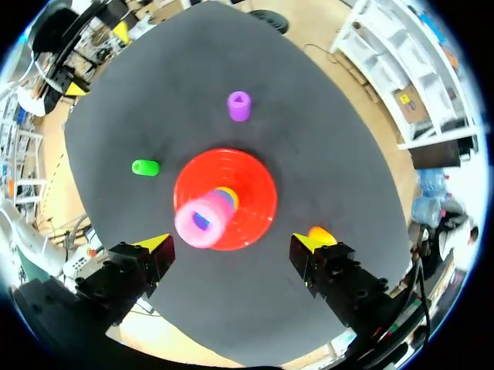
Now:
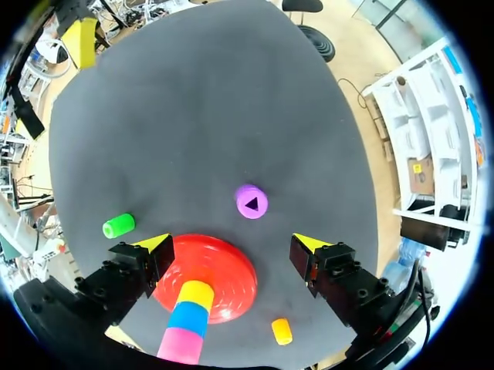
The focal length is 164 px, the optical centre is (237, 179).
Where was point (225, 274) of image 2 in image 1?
[240, 171]
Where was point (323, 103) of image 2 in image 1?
[271, 47]
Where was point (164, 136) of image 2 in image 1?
[171, 97]
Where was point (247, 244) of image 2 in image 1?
[251, 146]
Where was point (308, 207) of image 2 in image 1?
[287, 108]
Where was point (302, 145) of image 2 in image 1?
[266, 72]
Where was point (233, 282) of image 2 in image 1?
[250, 178]
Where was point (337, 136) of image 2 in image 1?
[290, 62]
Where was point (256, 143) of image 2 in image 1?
[234, 80]
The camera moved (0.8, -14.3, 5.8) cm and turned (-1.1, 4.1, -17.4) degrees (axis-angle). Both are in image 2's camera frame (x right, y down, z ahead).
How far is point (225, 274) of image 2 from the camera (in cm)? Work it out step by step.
Match in image 1: (240, 171)
Lens distortion: too large to triangulate
Depth ≈ 18.9 cm
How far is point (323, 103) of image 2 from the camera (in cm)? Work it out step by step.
Match in image 1: (271, 47)
Lens distortion: too large to triangulate
Depth ≈ 20.8 cm
